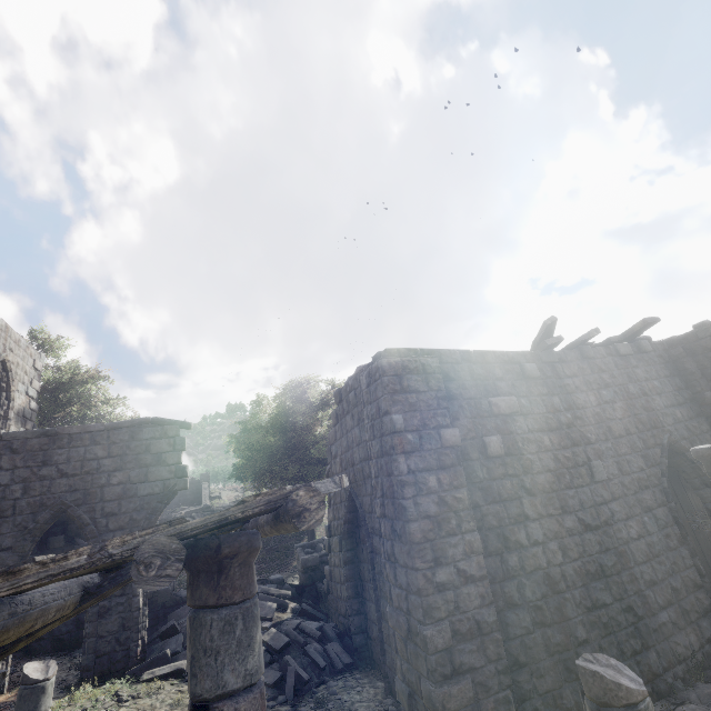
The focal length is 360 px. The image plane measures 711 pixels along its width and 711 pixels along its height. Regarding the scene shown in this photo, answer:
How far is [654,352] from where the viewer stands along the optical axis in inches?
422

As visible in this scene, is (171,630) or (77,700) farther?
(171,630)

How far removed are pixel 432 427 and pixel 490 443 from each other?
4.94 ft

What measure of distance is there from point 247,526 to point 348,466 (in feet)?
16.5

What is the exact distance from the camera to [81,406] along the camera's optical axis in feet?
53.1

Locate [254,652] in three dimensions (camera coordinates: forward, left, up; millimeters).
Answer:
(2504, 708, -2093)

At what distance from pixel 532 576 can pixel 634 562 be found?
2.72m

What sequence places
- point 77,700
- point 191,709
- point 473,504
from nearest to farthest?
1. point 191,709
2. point 473,504
3. point 77,700

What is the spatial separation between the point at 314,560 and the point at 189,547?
12947 millimetres

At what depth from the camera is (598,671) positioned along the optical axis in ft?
11.1

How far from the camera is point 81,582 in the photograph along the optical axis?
3.35 meters

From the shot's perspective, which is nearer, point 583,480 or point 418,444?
point 418,444

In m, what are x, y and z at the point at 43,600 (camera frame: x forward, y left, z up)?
(2.51, 2.20, -1.73)

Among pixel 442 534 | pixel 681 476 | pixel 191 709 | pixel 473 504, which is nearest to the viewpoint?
pixel 191 709

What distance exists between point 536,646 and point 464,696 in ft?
5.74

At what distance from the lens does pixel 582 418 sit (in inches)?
340

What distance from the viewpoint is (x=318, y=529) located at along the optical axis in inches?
977

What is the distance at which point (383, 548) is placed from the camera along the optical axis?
262 inches

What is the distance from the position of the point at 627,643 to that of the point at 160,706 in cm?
921

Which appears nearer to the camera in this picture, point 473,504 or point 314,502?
point 314,502

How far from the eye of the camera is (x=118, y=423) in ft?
36.7

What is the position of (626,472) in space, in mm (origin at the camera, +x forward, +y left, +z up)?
(8344, -6349, -2751)

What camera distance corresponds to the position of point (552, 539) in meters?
6.95
